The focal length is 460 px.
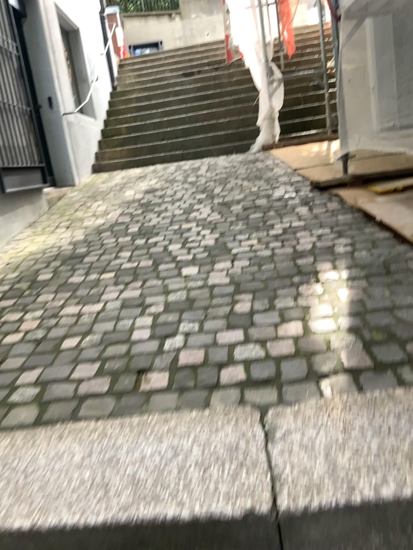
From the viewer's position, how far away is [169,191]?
4266mm

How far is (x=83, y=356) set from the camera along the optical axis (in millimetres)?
1689

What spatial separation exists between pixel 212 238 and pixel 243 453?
5.83 ft

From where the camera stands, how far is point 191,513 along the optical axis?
3.28 ft

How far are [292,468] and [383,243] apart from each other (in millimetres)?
1496

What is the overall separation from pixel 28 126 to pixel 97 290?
97.0 inches

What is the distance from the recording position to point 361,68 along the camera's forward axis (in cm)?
297

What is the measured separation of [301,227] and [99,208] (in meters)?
2.05

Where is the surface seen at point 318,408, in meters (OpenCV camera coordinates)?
(0.29, 0.36, 1.20)

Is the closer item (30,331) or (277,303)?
(277,303)

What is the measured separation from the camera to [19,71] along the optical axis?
400cm

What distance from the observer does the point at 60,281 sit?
2.47m

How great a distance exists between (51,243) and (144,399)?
2.19m

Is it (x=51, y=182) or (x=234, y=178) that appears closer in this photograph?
(x=234, y=178)

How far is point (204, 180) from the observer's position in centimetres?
441

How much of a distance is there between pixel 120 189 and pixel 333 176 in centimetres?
222

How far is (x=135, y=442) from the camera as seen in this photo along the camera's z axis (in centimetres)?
120

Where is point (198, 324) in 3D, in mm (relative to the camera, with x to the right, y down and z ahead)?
(-29, 212, 1764)

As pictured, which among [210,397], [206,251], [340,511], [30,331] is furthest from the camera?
[206,251]

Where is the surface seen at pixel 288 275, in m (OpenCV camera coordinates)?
(0.38, 0.03, 2.10)

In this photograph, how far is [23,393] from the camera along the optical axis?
1.51 m

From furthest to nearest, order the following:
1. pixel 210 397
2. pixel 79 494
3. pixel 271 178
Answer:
1. pixel 271 178
2. pixel 210 397
3. pixel 79 494

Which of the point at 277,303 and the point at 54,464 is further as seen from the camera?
the point at 277,303
